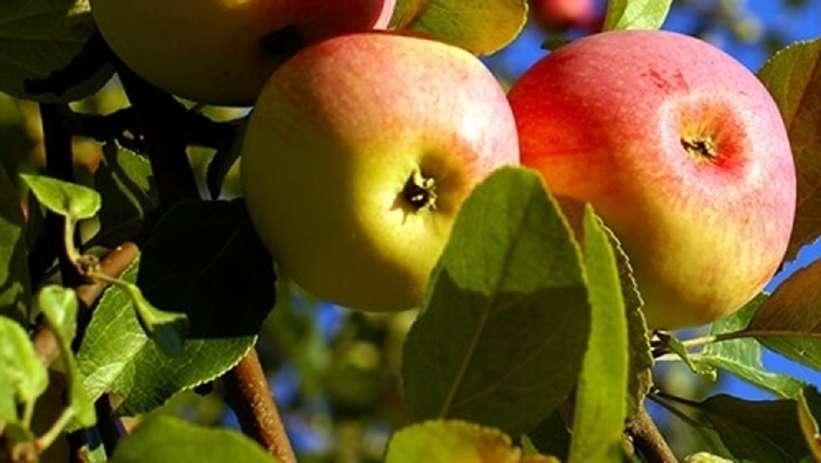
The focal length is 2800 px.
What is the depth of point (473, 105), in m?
0.670
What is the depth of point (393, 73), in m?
0.667
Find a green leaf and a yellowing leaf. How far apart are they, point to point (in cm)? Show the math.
Green leaf: pixel (501, 313), depth ~ 60.8 cm
Yellowing leaf: pixel (818, 131), depth ~ 76.3 cm
Offset across the image ~ 9.5 cm
Depth offset = 76.3 - 60.8 = 15.5 cm
Straight-line distance = sqrt(offset across the image**2 + depth offset**2) = sqrt(9.5**2 + 15.5**2) = 18.2 cm
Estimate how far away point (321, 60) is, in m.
0.670
